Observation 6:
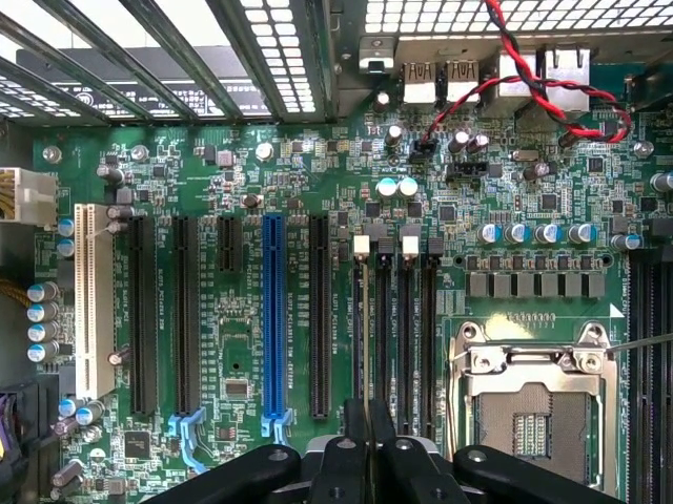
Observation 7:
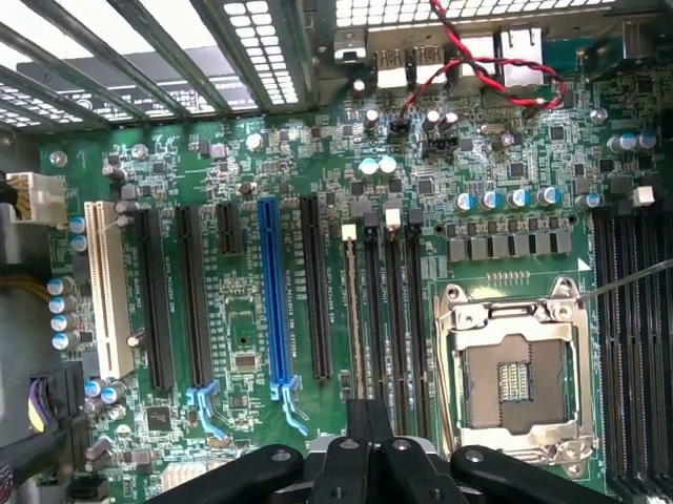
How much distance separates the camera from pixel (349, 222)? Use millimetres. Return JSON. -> {"estimate_mm": 209}
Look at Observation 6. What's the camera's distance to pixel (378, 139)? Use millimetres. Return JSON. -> {"estimate_mm": 190}
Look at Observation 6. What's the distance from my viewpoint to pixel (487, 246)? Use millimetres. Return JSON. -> {"estimate_mm": 189}
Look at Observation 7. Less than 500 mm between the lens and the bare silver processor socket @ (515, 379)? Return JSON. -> {"estimate": true}
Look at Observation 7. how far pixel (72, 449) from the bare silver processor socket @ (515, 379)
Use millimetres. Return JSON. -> {"estimate_mm": 224}
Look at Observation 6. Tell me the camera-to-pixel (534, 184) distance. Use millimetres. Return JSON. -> {"estimate_mm": 188}
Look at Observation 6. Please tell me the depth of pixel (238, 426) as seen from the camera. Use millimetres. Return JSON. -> {"estimate_mm": 193}
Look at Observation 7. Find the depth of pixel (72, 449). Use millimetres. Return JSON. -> {"estimate_mm": 201}
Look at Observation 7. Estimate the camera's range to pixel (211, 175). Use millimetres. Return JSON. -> {"estimate_mm": 209}
